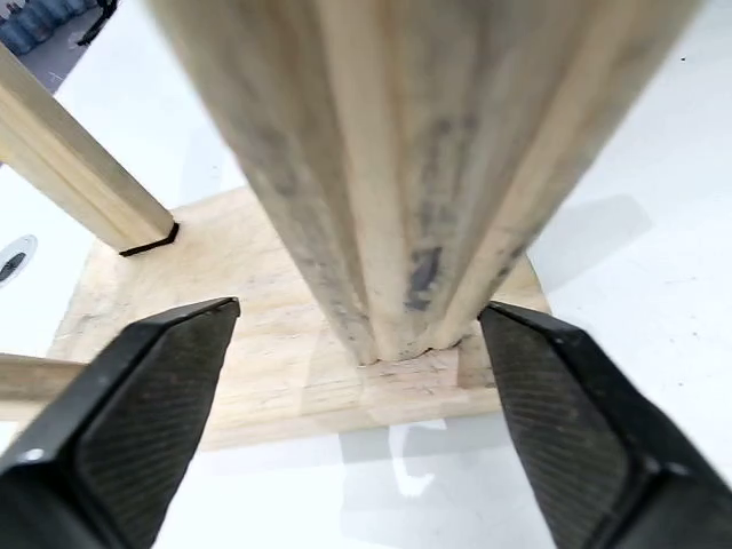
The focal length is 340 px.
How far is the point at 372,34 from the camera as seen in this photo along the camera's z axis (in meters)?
0.036

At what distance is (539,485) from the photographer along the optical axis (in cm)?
6.8

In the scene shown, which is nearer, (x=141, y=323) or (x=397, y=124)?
(x=397, y=124)

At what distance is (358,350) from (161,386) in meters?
0.064

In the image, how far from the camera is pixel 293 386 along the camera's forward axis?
13.8cm

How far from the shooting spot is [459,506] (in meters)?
0.116

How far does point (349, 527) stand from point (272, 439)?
0.147ft

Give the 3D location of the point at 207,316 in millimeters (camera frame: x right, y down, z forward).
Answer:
(-39, 6, 84)

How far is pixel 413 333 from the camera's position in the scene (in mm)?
102

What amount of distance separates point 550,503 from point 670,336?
0.096m

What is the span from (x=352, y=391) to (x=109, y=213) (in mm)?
170

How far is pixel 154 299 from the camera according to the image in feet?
0.601

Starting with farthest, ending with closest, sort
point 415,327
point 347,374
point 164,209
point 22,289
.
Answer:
point 22,289 → point 164,209 → point 347,374 → point 415,327

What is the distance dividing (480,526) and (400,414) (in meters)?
0.042

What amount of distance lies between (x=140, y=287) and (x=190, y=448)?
0.524ft

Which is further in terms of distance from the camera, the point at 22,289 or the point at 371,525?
the point at 22,289

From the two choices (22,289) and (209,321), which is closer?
(209,321)

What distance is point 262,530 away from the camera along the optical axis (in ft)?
0.426

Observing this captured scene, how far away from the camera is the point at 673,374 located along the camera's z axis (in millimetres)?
117

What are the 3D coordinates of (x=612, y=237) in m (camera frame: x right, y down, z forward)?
(0.105, -0.024, 0.150)

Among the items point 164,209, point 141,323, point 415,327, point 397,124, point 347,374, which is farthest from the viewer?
point 164,209

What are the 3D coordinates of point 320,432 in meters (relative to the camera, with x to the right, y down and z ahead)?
(-0.019, 0.056, 0.138)

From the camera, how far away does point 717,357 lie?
0.379ft
